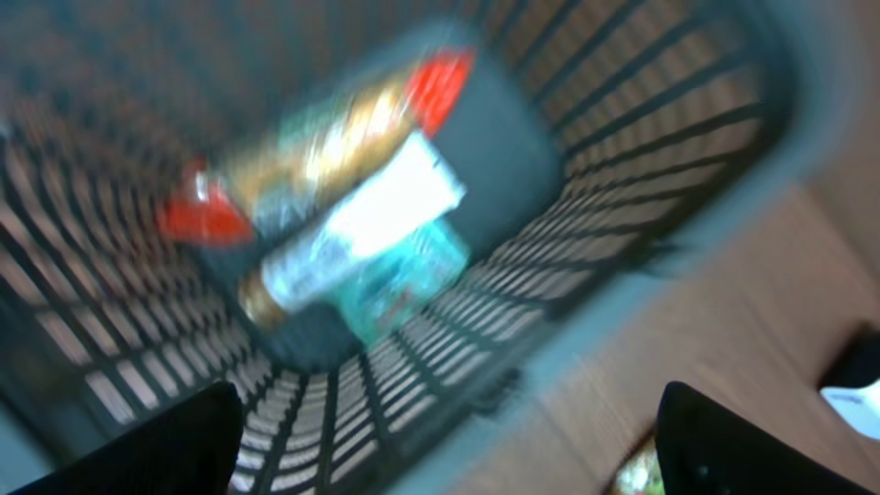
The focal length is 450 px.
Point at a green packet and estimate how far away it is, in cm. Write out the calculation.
Pixel: (382, 294)
Edge pixels: (347, 321), (457, 239)
Span in the image = sqrt((457 - 347)^2 + (321 - 239)^2) = 137 px
Actual span ≈ 13.0 cm
Distance from the camera = focal length * actual span / span in the image = 450 * 13.0 / 137 = 42.7 cm
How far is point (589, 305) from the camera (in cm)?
21.5
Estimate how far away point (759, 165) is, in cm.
23.2
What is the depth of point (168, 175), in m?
0.367
